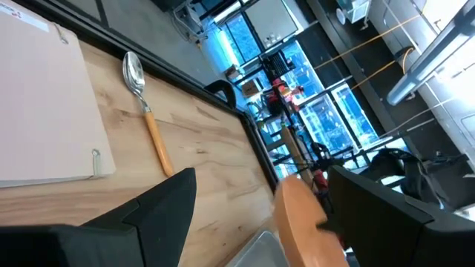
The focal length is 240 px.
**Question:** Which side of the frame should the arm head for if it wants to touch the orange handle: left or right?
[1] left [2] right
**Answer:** 1

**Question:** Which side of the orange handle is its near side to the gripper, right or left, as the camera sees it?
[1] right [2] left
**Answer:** 1

